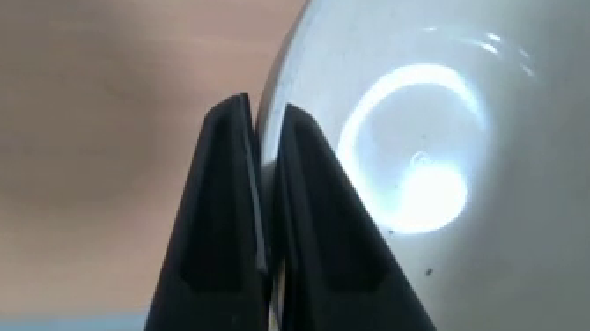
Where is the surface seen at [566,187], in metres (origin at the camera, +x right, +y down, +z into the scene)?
(0.081, 0.006, 0.184)

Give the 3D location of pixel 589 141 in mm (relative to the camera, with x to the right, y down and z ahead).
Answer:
(86, -7, 181)

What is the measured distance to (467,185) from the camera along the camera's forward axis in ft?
0.611

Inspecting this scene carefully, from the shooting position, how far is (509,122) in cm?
18.4

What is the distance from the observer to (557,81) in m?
0.178

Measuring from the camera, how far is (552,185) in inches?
7.28

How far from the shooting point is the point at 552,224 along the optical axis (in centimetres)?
18.5

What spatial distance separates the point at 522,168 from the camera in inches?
7.33

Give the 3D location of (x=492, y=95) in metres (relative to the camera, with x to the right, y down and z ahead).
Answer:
(0.058, -0.021, 0.180)

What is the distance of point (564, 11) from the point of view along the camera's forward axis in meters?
0.167

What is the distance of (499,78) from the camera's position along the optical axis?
0.178 m

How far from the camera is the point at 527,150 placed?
185 mm
